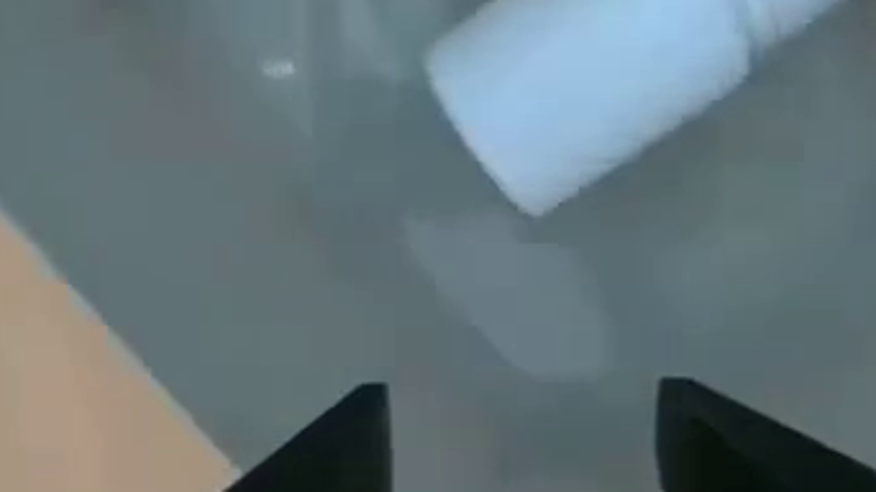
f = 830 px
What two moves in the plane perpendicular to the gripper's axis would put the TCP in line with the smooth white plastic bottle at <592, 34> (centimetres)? 1.5 cm to the right, then 4.4 cm up.
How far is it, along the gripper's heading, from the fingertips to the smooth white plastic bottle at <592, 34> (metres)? ~0.048 m.
